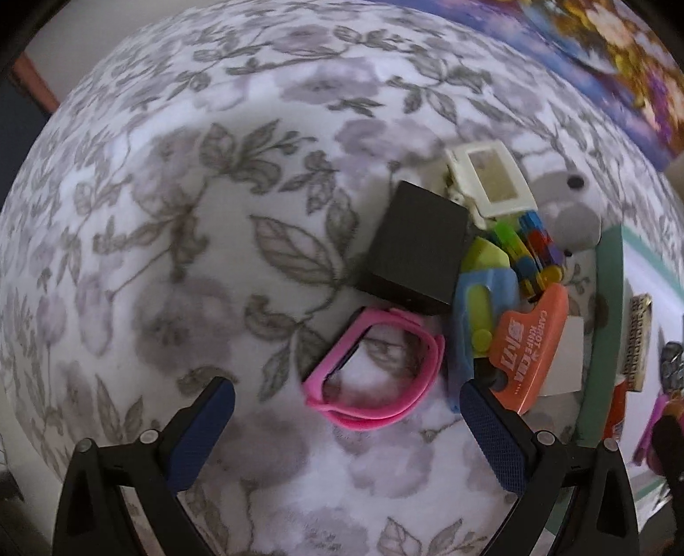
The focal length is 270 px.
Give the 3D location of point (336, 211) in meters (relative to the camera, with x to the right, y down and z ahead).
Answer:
(-0.003, -0.035, 0.142)

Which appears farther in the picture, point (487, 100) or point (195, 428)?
point (487, 100)

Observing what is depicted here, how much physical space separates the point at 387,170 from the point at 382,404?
0.417ft

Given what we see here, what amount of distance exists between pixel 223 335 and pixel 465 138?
0.639 ft

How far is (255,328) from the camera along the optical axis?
12.7 centimetres

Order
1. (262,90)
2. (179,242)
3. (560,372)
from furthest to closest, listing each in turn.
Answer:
(262,90), (179,242), (560,372)

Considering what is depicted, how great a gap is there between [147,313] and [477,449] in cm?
20.3

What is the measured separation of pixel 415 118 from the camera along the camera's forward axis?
159mm

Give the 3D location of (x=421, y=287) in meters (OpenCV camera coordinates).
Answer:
(0.032, 0.004, 0.104)

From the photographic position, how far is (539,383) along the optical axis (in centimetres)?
8.8

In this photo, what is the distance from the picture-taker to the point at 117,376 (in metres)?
0.12

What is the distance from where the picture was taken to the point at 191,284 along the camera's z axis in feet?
0.43

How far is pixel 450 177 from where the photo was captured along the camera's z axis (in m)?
0.13

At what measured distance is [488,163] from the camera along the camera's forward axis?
124mm

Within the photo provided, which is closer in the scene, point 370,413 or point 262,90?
point 370,413

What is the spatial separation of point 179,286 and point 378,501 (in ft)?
0.53

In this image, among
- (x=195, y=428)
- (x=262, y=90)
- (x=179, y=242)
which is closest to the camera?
(x=195, y=428)

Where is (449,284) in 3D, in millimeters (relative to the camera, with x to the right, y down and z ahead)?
(44, 2, 106)

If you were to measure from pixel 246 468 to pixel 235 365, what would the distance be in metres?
0.06

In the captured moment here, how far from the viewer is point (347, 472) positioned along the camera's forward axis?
11.1 centimetres

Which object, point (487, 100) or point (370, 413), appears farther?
point (487, 100)

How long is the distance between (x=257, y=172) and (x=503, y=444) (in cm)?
17.5

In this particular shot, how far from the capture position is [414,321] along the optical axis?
11.8 centimetres
